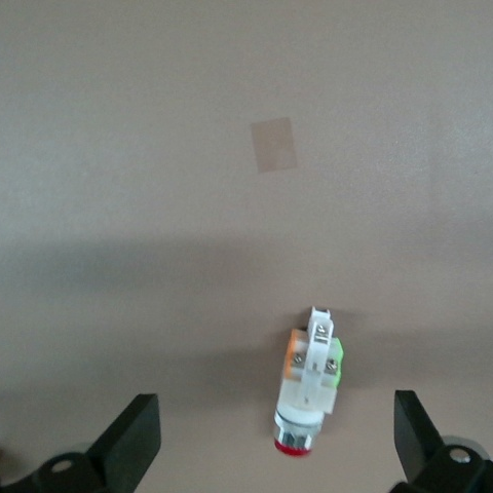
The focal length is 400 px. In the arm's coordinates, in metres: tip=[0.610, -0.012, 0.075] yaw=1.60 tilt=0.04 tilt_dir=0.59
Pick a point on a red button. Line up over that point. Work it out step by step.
Red button: at (310, 382)
Going straight down, the gripper lands at: (284, 334)
Offset right in the image ≈ 0.015 m
Offset up in the image ≈ -0.016 m
Image right, in the arm's axes = (cos(yaw), sin(yaw)) = (cos(1.60), sin(1.60)) = (-0.029, 1.000)
Image up, in the arm's axes = (-sin(yaw), cos(yaw)) = (-1.000, -0.029)
Move = offset right × image right + offset up × image up = 0.015 × (-0.029, 1.000) + (-0.016) × (-1.000, -0.029) = (0.016, 0.015) m
Target = tip + move = (0.610, -0.012) + (0.016, 0.015) = (0.626, 0.003) m
Length of the move = √(0.016² + 0.015²) = 0.022 m
Lined up already (within 0.02 m)? 0.022 ≥ 0.02, so no
